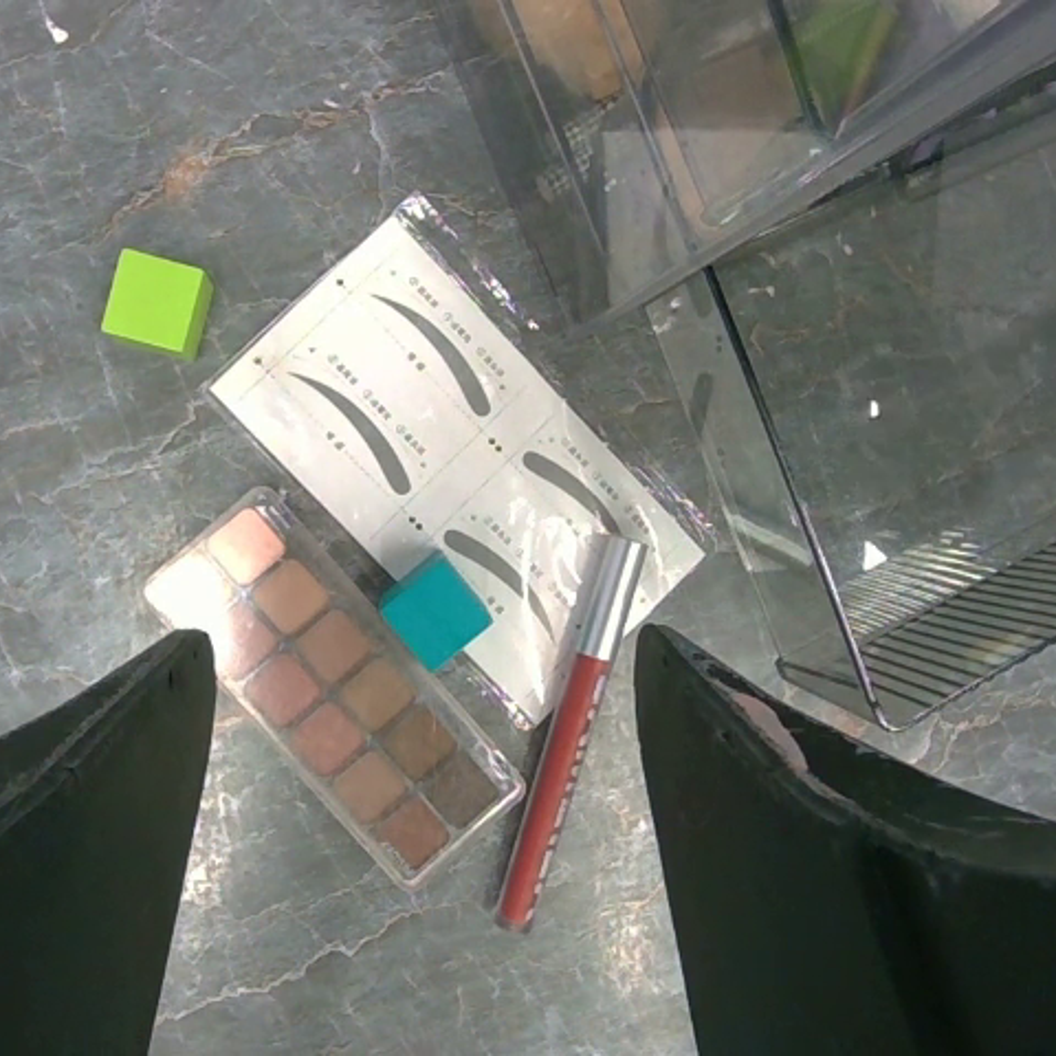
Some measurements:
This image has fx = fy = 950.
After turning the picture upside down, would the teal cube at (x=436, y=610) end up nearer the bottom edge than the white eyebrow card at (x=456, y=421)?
No.
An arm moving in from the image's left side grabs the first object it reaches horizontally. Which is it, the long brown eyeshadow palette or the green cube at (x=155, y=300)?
The green cube.
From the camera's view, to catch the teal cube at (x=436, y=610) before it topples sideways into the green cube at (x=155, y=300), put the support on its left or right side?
Left.
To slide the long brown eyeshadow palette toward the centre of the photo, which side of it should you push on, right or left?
Left.
